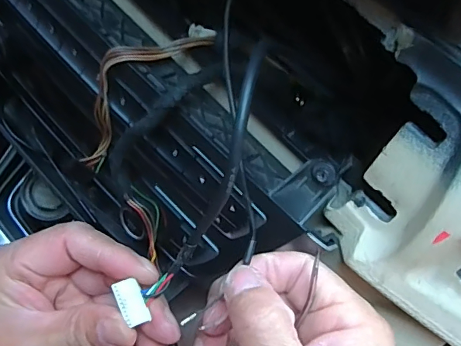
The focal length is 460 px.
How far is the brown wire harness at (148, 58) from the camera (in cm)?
25.4
